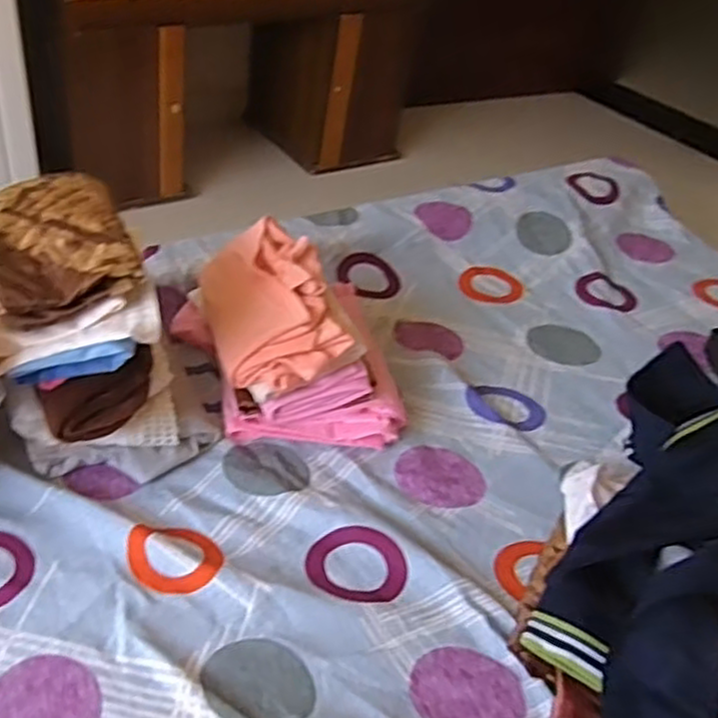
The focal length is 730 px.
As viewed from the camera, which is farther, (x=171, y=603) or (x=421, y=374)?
(x=421, y=374)

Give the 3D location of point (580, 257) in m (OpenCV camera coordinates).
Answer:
(0.329, -0.155, 1.212)

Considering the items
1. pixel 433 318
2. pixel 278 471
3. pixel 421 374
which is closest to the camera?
pixel 278 471

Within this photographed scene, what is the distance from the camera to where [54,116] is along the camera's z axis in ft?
5.156

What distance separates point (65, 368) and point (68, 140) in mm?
1175

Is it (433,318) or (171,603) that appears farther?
(433,318)

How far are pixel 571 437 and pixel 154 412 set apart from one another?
1.624 ft

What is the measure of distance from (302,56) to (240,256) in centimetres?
134.2

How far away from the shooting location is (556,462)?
87.9 cm

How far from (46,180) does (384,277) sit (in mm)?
520

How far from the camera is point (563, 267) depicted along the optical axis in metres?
1.195

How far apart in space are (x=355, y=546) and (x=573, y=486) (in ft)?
0.750

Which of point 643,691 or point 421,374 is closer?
point 643,691

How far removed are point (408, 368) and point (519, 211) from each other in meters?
0.420

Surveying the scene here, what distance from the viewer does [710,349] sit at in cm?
104.5

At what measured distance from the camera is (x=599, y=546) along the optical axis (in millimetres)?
702

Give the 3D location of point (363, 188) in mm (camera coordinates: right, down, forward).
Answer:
(-8, -506, 2220)

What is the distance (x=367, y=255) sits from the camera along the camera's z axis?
1114 mm

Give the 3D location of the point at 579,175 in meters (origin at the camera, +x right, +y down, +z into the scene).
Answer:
(0.361, -0.312, 1.343)

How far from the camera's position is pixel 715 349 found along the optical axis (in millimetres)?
1043

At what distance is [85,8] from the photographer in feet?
4.903

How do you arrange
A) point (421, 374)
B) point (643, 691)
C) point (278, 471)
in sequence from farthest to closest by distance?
1. point (421, 374)
2. point (278, 471)
3. point (643, 691)

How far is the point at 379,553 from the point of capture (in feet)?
2.380
